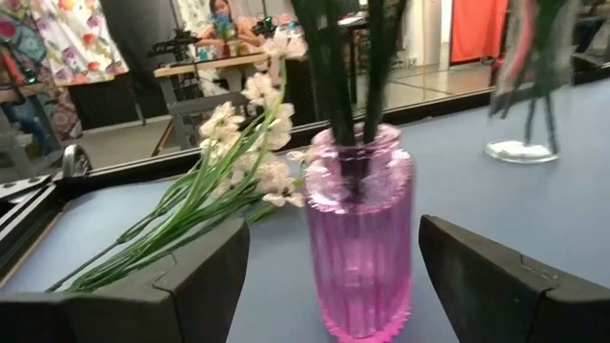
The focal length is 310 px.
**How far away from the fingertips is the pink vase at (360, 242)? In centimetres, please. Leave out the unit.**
1.1

